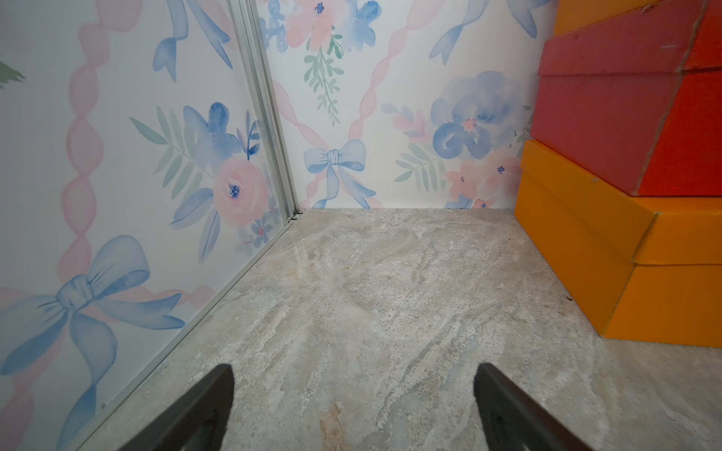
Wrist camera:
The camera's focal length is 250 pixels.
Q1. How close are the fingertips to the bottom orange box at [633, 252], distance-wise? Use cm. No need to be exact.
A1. about 23 cm

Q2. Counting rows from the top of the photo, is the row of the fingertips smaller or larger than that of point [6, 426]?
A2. smaller

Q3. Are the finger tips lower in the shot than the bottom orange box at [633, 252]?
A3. yes

